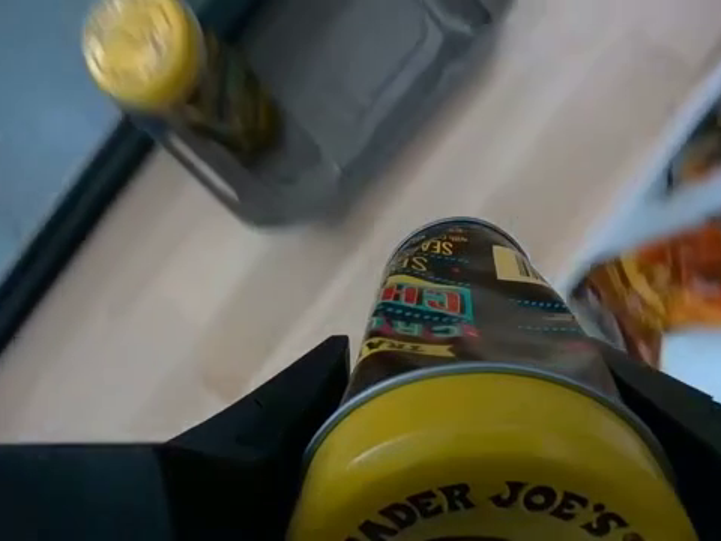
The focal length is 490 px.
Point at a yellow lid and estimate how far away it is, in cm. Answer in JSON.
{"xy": [143, 32], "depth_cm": 19.8}
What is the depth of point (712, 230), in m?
0.264
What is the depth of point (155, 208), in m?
0.318
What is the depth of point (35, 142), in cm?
32.4
